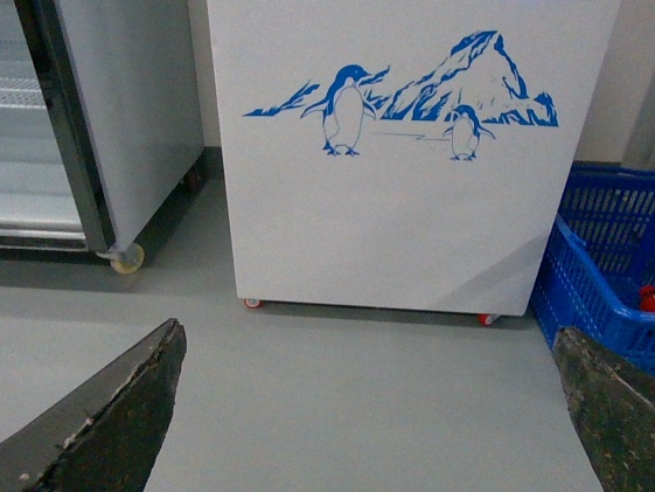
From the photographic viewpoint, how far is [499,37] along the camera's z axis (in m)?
0.569

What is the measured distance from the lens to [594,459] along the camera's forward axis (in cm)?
8.6

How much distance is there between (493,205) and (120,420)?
26.82 inches

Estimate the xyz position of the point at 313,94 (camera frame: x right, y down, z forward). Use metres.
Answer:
(-0.019, -0.203, 0.622)

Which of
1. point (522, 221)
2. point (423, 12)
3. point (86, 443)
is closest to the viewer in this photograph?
point (86, 443)

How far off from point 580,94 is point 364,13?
297mm

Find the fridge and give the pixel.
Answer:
[398,223]

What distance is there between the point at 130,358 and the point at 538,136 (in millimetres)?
657

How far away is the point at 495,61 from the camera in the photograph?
1.912ft

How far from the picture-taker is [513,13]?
0.556 m

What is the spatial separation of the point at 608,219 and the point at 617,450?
0.980m

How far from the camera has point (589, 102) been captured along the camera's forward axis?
0.600 metres

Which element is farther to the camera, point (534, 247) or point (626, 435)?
point (534, 247)

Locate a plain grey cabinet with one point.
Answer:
(119,96)

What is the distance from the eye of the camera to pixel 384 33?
576 millimetres

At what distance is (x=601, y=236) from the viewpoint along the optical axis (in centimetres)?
93.0

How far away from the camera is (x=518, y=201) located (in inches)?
27.01

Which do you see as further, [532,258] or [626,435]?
[532,258]

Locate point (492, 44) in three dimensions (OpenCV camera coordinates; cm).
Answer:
(20.5, -25.0, 57.4)
